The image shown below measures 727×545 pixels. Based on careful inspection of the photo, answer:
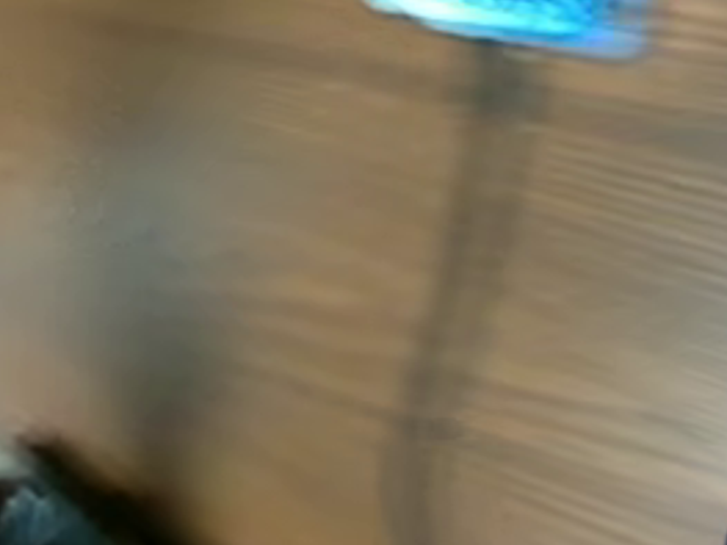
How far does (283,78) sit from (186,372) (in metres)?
0.191

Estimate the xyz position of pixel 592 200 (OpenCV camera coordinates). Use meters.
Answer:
(0.064, -0.021, 0.255)

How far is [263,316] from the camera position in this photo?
1.288 ft

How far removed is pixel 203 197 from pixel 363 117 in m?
0.113

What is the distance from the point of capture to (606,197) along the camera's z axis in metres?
0.252

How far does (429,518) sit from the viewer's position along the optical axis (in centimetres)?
36.2

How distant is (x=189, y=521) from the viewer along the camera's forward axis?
0.515 m

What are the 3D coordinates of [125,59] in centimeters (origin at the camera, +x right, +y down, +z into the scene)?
(-10.8, -9.6, 39.4)

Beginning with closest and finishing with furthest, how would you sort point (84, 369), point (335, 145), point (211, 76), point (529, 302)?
point (529, 302)
point (335, 145)
point (211, 76)
point (84, 369)

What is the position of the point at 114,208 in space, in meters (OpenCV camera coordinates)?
(-0.127, -0.033, 0.450)

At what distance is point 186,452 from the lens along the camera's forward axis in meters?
0.490

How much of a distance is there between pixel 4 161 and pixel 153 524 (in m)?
0.231

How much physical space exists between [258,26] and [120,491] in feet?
1.150

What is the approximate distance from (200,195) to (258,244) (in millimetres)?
39

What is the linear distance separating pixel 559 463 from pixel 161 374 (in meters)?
0.247

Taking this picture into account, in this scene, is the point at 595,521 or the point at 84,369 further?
the point at 84,369

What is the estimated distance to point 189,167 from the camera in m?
0.389

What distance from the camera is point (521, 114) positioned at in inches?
10.28

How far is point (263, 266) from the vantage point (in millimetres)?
378

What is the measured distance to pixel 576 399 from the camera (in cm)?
28.7

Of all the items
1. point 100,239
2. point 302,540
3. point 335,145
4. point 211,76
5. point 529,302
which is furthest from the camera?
point 100,239

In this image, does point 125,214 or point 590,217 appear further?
point 125,214

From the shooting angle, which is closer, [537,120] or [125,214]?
[537,120]
